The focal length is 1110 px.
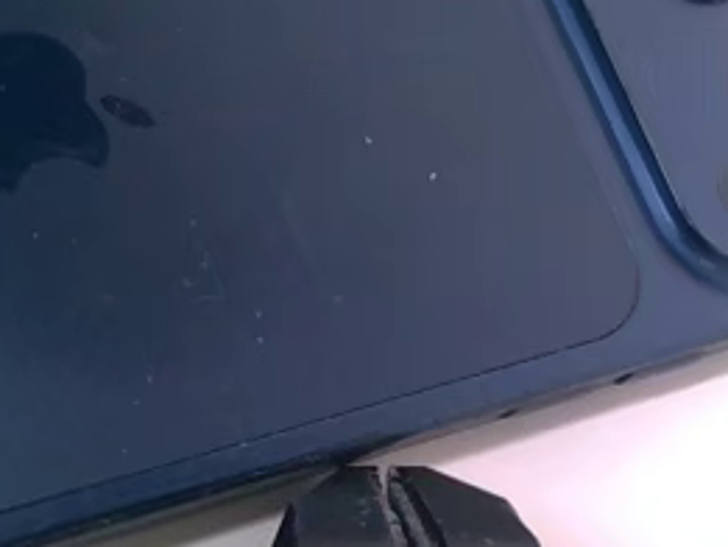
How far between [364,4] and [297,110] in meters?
0.02

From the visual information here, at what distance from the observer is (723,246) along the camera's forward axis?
0.402ft

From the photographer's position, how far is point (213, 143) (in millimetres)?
107

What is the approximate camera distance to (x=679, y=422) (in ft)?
0.39

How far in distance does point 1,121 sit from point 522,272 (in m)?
0.05

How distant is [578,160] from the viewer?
0.12 metres

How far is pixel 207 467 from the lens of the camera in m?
0.09

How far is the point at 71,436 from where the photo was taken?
0.09m

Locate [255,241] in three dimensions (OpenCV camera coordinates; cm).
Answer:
(-1.0, -0.3, 10.4)

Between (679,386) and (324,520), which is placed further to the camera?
(679,386)

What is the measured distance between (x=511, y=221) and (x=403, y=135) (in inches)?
0.56

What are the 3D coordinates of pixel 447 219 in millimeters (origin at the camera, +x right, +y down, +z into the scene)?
(8, -5, 113)

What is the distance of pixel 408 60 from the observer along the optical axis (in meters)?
0.12

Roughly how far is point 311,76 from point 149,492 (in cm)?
4.7

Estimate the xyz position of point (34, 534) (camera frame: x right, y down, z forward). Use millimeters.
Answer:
(-27, 21, 87)

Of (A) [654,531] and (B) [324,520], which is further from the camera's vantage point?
(A) [654,531]

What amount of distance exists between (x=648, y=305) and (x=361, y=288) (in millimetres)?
32

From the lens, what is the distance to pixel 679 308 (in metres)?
0.12

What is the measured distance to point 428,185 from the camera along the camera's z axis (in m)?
0.11

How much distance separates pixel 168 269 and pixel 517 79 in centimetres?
4.7
